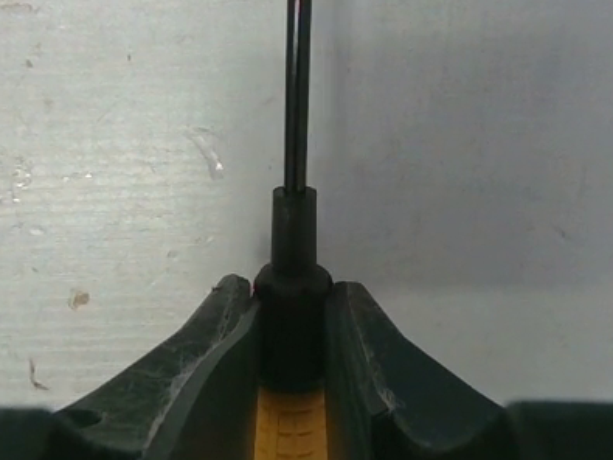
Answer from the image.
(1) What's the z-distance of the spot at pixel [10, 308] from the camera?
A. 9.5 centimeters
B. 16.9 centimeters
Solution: B.
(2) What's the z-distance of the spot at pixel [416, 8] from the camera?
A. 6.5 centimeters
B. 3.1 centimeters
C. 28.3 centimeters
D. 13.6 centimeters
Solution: D.
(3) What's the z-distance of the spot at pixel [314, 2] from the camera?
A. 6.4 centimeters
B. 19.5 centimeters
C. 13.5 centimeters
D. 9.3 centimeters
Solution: C.
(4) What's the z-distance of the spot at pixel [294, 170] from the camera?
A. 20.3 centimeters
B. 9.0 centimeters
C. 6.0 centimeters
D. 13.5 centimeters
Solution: D.
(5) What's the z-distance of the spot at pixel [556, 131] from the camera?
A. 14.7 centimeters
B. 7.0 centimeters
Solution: A.
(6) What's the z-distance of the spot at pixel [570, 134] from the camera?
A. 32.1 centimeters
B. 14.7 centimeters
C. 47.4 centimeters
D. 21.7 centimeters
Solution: B.
